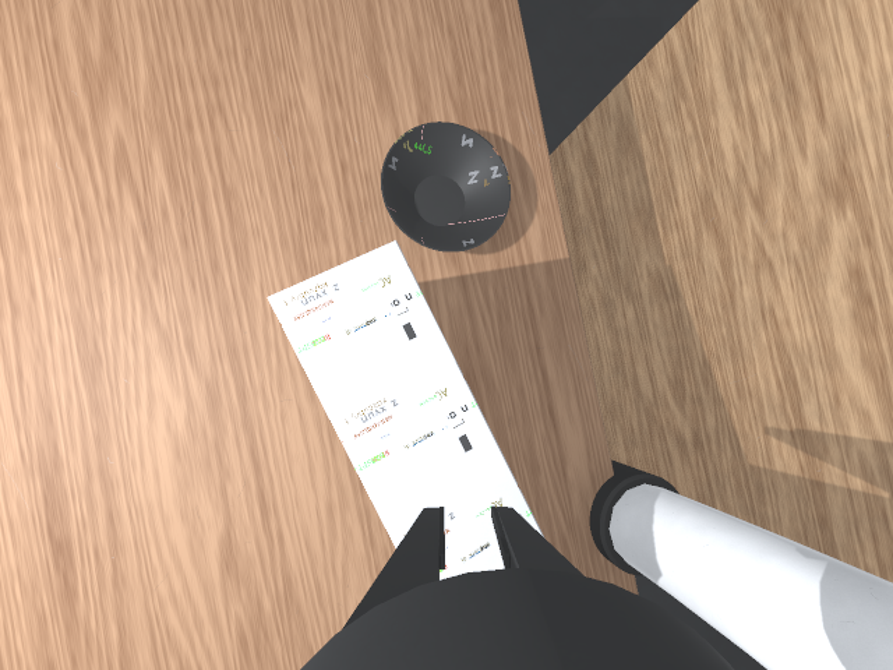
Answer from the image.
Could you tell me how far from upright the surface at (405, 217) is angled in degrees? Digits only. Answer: 43
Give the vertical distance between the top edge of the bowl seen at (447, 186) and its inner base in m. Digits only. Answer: 0.033
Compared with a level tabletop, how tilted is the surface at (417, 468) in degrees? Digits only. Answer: 0
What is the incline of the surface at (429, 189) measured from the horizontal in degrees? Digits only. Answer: 0
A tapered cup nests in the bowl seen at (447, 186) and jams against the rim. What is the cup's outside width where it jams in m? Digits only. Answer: 0.107
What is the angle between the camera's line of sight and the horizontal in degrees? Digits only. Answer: 77
